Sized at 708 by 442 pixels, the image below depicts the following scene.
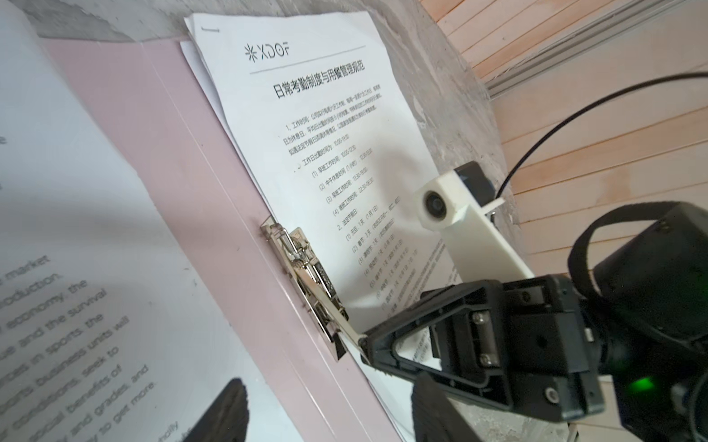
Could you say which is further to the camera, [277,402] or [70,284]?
[277,402]

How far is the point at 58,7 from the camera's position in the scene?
0.118m

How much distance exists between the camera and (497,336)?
0.580 feet

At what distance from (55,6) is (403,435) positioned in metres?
0.299

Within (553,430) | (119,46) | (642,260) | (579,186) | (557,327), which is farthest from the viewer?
(579,186)

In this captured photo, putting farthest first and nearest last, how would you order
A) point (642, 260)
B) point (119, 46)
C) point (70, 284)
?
point (642, 260) > point (119, 46) > point (70, 284)

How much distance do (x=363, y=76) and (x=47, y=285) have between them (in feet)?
0.924

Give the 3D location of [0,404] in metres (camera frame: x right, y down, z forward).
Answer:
(-0.110, 0.053, 0.084)

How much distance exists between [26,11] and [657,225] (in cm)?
33.0

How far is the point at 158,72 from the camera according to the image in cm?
14.4

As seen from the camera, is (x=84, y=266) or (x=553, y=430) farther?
(x=553, y=430)

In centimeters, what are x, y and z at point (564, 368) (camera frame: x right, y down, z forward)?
(10.3, 6.8, 15.8)

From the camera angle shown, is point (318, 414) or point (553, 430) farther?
point (553, 430)

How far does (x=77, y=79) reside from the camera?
0.117 metres

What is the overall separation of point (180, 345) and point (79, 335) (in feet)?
0.118

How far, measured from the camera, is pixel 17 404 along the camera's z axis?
8.6cm

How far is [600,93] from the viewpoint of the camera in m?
0.689

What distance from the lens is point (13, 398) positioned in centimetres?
8.6

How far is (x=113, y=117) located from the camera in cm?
12.4

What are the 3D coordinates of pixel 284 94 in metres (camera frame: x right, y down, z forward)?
(-0.050, -0.083, 0.210)

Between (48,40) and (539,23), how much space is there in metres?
0.808

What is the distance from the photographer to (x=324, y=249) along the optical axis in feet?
0.667

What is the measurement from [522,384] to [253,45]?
249 mm
